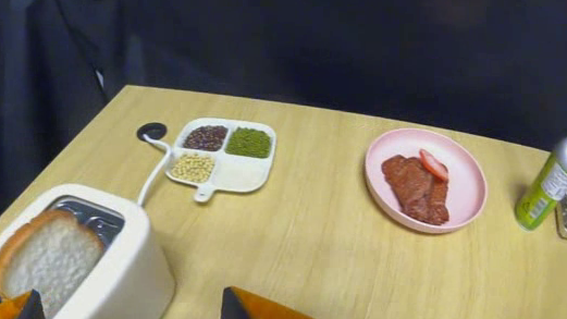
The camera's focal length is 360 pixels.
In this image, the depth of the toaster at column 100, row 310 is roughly 20.9 centimeters.
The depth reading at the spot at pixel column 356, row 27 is 65.0 centimeters.
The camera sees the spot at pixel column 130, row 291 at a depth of 24.6 centimeters.
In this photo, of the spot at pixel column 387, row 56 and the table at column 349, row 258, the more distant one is the spot at pixel column 387, row 56.
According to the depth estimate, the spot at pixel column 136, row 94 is 73.1 centimeters from the camera.
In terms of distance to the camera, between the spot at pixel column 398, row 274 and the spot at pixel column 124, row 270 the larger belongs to the spot at pixel column 398, row 274.
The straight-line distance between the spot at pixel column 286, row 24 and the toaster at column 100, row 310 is 66.9 centimeters.
